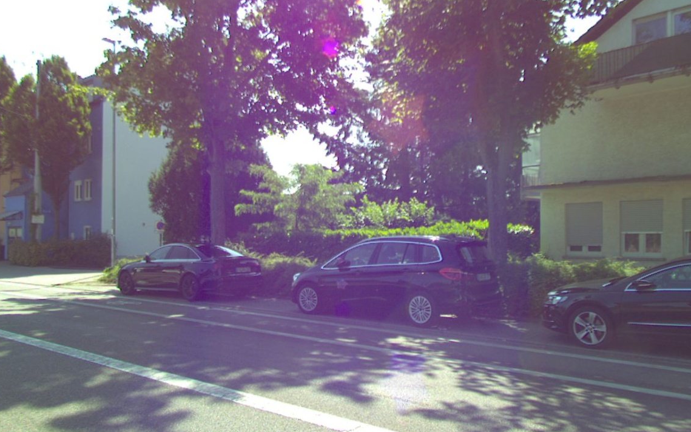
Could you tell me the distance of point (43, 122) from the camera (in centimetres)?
3105

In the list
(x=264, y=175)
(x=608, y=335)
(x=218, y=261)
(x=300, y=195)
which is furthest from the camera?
(x=264, y=175)

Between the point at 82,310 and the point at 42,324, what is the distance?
8.33 feet

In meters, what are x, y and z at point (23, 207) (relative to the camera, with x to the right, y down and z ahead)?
(-18.89, -0.46, 35.16)

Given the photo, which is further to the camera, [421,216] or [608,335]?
[421,216]

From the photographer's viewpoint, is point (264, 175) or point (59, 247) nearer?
point (264, 175)

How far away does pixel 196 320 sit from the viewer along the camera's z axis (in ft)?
37.0

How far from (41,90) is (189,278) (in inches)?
883

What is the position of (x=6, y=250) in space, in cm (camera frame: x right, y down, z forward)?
(-2078, 209, 3665)

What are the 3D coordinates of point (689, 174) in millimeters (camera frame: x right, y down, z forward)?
(9299, -1089, 16591)

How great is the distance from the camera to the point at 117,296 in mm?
17340

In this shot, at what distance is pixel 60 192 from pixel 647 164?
28568mm

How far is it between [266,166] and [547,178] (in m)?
11.9

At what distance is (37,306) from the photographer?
1339cm

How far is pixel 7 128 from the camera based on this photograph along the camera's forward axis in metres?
31.8

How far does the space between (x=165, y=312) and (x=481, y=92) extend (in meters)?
8.20

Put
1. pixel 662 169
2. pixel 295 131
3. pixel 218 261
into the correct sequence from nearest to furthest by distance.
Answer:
1. pixel 218 261
2. pixel 662 169
3. pixel 295 131

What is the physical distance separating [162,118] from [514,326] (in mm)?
13207

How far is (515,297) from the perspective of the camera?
1223cm

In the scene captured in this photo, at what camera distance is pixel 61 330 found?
926cm

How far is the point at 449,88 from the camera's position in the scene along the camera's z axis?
12.2 m

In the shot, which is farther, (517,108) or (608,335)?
(517,108)

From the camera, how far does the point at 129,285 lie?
16899 millimetres
